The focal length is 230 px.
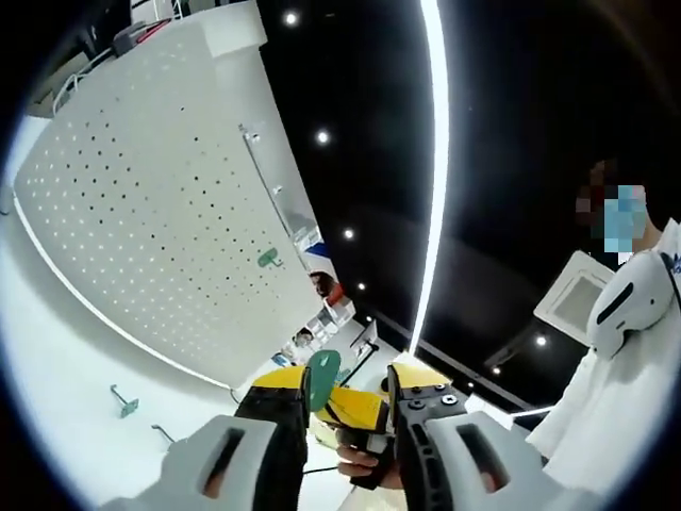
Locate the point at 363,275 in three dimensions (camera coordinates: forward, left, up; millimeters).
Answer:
(4364, -337, -284)

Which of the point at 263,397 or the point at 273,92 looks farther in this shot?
the point at 273,92

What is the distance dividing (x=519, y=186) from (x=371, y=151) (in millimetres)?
1709

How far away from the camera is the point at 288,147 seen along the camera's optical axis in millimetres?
2839

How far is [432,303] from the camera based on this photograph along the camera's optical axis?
3.487 meters

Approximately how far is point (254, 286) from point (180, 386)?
26.6 centimetres

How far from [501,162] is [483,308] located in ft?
6.655

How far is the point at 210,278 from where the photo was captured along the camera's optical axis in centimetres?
34.0

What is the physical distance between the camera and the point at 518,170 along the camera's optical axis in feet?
4.629

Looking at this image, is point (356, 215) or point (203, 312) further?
point (356, 215)

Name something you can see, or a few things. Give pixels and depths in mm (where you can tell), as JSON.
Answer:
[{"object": "white pegboard", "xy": [160, 212], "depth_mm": 230}, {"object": "white table", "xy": [53, 394]}]

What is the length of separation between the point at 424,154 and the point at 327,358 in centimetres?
237.1

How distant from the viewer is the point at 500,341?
2.748m

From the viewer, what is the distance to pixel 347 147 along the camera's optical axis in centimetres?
265.4

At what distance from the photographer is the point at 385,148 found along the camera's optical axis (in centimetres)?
231.0

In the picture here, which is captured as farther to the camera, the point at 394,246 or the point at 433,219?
the point at 394,246

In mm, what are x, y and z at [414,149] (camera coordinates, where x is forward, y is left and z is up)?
(2070, -715, 1159)

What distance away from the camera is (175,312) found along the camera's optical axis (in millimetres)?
303
